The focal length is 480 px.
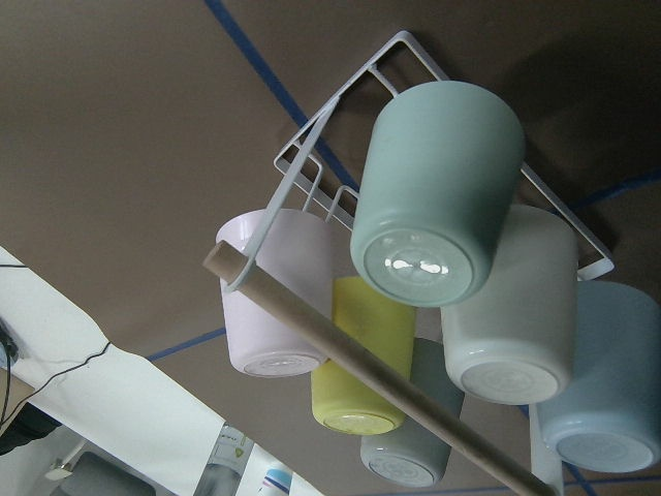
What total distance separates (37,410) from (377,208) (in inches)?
51.48

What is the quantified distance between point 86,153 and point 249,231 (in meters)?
0.223

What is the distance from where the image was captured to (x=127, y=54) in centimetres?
34.2

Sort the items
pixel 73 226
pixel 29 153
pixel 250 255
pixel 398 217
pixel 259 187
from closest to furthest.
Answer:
1. pixel 398 217
2. pixel 250 255
3. pixel 259 187
4. pixel 29 153
5. pixel 73 226

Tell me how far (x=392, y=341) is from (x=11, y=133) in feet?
1.233

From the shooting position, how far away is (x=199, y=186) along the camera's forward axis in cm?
40.7

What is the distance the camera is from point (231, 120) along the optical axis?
357 millimetres

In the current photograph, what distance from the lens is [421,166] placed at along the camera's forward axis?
189mm

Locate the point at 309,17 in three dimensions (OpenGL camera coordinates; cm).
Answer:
(-1.3, 14.4, -29.6)

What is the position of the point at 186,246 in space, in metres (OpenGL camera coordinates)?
(-0.139, 0.004, -0.462)

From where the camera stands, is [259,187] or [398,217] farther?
[259,187]

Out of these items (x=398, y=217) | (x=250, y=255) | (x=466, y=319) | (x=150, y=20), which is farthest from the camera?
(x=150, y=20)

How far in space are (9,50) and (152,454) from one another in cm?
103.3

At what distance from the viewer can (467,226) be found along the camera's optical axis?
6.90 inches

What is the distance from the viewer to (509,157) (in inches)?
8.11

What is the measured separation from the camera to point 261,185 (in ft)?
1.281

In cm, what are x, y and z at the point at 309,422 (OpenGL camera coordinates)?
(-2.9, -22.5, -63.2)

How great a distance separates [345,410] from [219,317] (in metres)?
0.281

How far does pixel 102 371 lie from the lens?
92.3cm

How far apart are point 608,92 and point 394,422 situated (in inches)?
9.14

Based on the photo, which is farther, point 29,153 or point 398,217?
point 29,153

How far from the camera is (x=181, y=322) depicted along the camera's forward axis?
55.0 cm
